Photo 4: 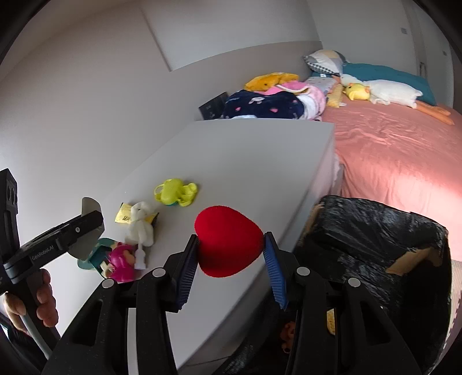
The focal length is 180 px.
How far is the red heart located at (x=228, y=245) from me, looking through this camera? 103 mm
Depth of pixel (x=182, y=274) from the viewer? 77 mm
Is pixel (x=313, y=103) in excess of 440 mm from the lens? yes
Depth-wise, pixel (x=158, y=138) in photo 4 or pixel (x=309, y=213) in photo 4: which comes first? pixel (x=309, y=213) in photo 4
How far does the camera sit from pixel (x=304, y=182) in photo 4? 240 mm
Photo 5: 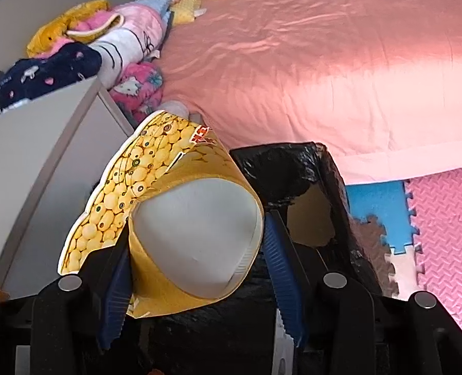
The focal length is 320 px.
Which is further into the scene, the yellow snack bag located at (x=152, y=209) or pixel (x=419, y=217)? pixel (x=419, y=217)
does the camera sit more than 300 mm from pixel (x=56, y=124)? yes
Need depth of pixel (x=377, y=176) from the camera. 908 mm
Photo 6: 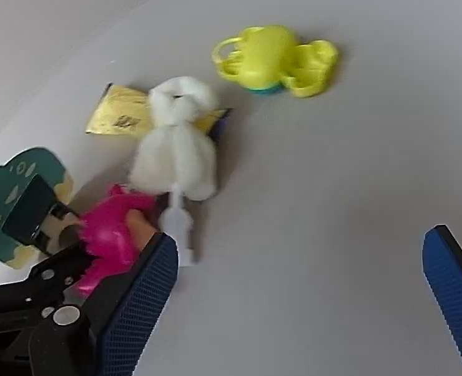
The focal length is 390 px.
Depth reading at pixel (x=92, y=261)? 200 mm
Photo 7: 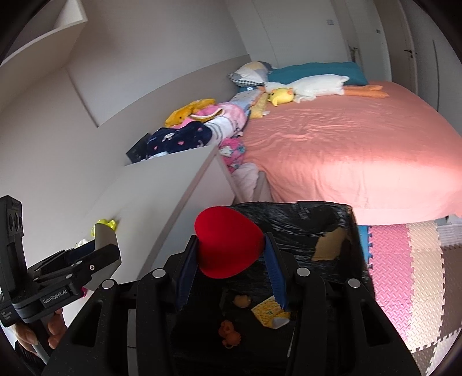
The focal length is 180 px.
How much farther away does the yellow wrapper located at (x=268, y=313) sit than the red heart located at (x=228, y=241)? 249 mm
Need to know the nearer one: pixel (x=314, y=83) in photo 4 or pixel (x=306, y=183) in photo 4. pixel (x=306, y=183) in photo 4
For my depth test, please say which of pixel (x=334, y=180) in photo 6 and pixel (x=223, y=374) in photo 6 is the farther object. pixel (x=334, y=180) in photo 6
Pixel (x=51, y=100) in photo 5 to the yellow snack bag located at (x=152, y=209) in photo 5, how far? 456 mm
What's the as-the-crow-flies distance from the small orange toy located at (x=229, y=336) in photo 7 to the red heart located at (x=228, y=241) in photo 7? 397 mm
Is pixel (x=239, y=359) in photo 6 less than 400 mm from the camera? yes
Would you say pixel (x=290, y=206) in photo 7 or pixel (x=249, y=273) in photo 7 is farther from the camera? pixel (x=249, y=273) in photo 7
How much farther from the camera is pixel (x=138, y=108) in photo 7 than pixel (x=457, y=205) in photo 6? 558 mm
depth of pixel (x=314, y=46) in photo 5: 789 mm
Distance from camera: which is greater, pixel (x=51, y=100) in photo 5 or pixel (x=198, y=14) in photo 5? pixel (x=198, y=14) in photo 5
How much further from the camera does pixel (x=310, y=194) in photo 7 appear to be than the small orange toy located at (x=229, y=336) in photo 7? 447 mm
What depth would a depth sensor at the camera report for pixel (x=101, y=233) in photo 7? 157 mm
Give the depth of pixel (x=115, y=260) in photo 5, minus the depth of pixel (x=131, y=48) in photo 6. -298 mm
